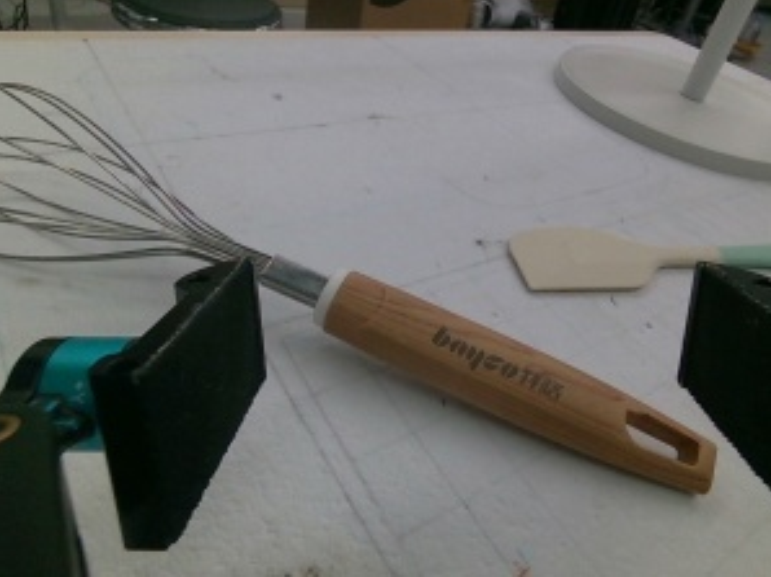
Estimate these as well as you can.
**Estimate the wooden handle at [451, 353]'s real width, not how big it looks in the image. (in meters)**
0.021 meters

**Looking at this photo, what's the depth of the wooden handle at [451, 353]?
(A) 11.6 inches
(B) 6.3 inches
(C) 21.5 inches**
B

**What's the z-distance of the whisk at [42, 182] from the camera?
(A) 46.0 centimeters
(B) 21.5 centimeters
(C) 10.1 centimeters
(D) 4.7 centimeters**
B

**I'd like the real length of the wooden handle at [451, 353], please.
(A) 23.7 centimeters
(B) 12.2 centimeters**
B

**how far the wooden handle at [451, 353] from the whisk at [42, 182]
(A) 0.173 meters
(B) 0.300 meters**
A

